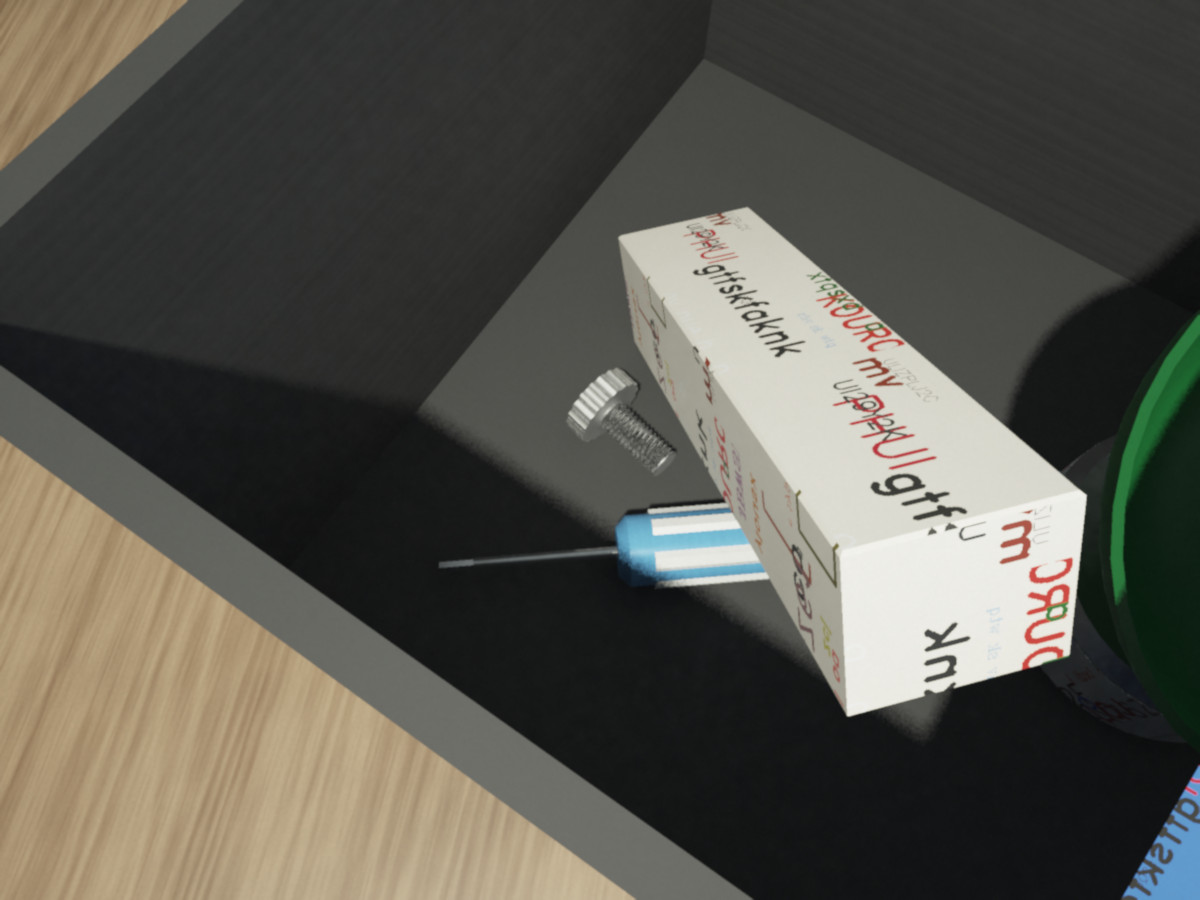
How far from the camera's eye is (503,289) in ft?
1.063

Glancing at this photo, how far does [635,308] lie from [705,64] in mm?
121

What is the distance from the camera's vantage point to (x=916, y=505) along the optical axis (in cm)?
16.7

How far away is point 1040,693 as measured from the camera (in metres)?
0.286

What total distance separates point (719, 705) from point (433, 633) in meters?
0.085

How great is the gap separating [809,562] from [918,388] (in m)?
0.047

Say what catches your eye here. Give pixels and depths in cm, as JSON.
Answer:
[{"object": "screwdriver", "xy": [658, 550], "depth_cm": 27.9}]

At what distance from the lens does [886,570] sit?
0.163 meters

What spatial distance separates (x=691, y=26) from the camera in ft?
1.123

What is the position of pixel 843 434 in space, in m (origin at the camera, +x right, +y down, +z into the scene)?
(0.046, -0.003, 0.189)

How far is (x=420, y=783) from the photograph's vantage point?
10.93 inches

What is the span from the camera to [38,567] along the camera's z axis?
0.981 feet

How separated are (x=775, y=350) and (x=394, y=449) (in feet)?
0.452

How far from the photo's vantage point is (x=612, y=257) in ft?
1.111

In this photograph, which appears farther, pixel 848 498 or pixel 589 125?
pixel 589 125

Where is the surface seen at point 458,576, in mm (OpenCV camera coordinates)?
(-42, 38, 297)

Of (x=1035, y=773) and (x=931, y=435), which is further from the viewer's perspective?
(x=1035, y=773)

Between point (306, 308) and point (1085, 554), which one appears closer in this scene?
point (306, 308)
